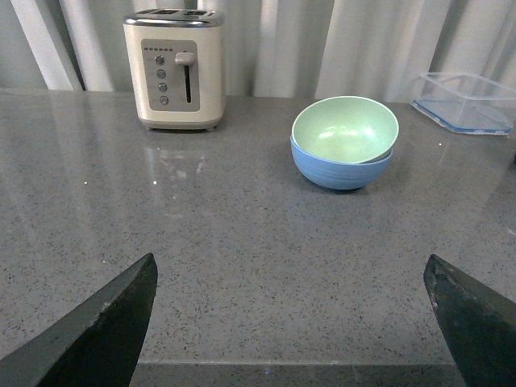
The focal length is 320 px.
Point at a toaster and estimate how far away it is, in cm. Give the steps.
Location: (174, 44)
Edges: (131, 70), (223, 68)
Size in pixels = √((223 − 131)² + (70 − 68)²) = 92 px
Real size ≈ 14.6 cm
Distance from the camera = focal length × real size ÷ size in pixels = 320 × 14.6 ÷ 92 = 50.8 cm
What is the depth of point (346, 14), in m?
0.69
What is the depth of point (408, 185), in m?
0.45
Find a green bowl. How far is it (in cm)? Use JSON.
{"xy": [341, 129], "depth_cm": 45.9}
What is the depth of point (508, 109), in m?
0.62
